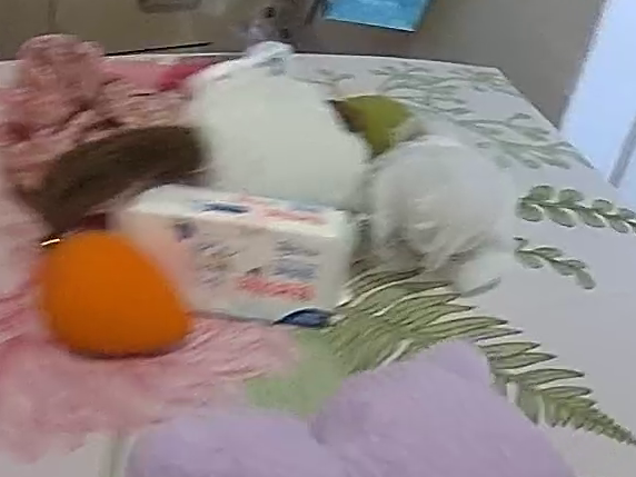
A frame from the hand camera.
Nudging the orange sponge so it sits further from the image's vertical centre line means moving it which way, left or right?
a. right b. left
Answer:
b. left
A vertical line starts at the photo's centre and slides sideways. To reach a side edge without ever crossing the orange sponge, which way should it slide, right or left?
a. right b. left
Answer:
a. right
